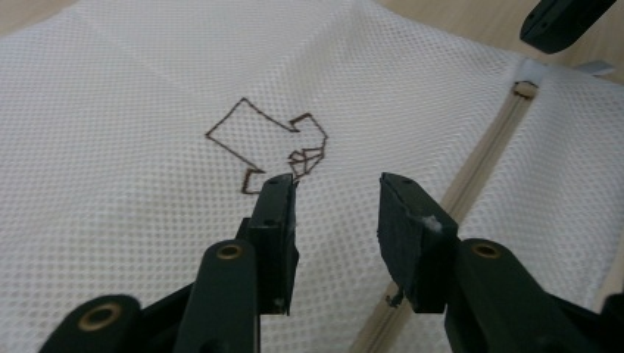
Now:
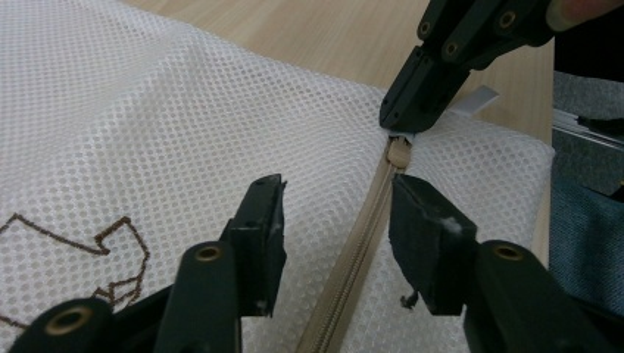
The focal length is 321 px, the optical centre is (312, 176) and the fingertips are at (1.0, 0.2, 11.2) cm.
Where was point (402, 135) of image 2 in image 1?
[528, 80]
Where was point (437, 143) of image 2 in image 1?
[563, 86]
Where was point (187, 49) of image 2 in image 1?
[351, 7]
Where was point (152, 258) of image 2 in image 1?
[329, 138]
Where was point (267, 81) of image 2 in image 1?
[407, 38]
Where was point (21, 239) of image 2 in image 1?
[247, 113]
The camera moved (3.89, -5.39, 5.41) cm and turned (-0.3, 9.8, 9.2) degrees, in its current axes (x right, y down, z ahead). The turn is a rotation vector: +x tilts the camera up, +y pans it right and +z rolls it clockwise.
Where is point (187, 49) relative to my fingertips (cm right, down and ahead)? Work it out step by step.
In image 1: (351, 7)
Lens distortion: small
Without the rotation = (351, 7) rotated by (0.3, -9.8, -9.2) degrees = (268, 5)
Shift in x = 268 − 187 = 81 px
Pixels from centre = 268 − 312 = -44 px
Depth = (focal length × move right − pixels from centre × move ahead) / shift = (321 × 3.89 − (-44) × 5.41) / 81 = (1248.69 − (-238.04)) / 81 = 1486.73 / 81 = 18.4 cm
Right of the camera = (x − centre x) × depth / focal length = (187 − 312) × 18.4 / 321 = -7.2 cm
Down from the camera = (y − centre y) × depth / focal length = (49 − 176) × 18.4 / 321 = -7.3 cm
From the fingertips = (right, down, depth) − fingertips = (-7.2, -7.3, 18.4) − (1.0, 0.2, 11.2) = (-8.2, -7.5, 7.2) cm
If I closed now, would that point be between the fingertips? no
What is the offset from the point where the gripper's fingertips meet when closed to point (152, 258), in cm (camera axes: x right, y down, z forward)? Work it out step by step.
In image 1: (329, 138)
Lens distortion: small
Without the rotation = (329, 138) rotated by (0.3, -9.8, -9.2) degrees = (268, 138)
Shift in y = 138 − 258 = -120 px
Pixels from centre = 138 − 176 = -38 px
Depth = (focal length × move down − pixels from centre × move ahead) / shift = (321 × (-5.39) − (-38) × 5.41) / (-120) = (-1730.19 − (-205.58)) / (-120) = -1524.61 / (-120) = 12.7 cm
Right of the camera = (x − centre x) × depth / focal length = (152 − 312) × 12.7 / 321 = -6.3 cm
Down from the camera = (y − centre y) × depth / focal length = (258 − 176) × 12.7 / 321 = 3.2 cm
From the fingertips = (right, down, depth) − fingertips = (-6.3, 3.2, 12.7) − (1.0, 0.2, 11.2) = (-7.3, 3.0, 1.5) cm
If I closed now, would that point be between the fingertips? no
